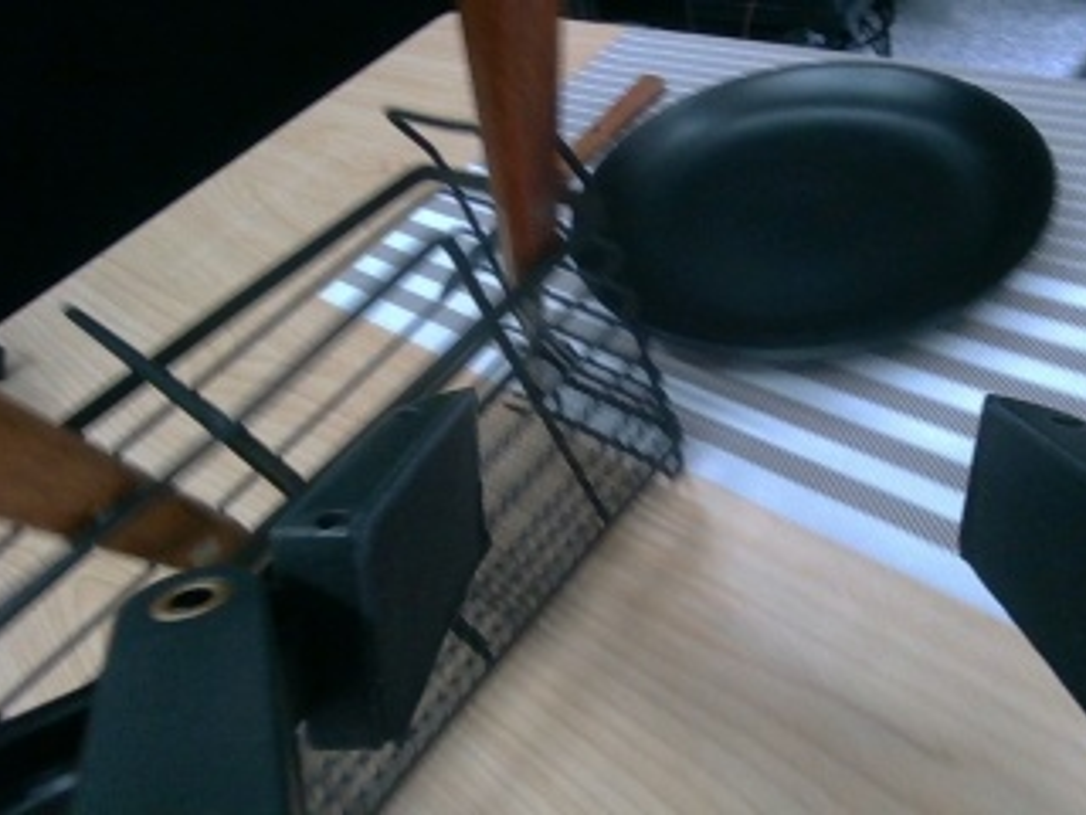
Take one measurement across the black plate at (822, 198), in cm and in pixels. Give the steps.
True size ≈ 18.8 cm
Edge pixels: (624, 255), (1046, 150)
Size in the image = √((1046 - 624)² + (255 - 150)²) = 435 px
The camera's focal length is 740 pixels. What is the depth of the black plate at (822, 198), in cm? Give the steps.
Depth = focal length · true size / size in the image = 740 · 18.8 / 435 = 32.0 cm
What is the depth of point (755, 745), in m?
0.22
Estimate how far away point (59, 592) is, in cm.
31.1
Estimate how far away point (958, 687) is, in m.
0.21
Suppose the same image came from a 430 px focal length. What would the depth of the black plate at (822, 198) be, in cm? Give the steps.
Depth = focal length · true size / size in the image = 430 · 18.8 / 435 = 18.6 cm
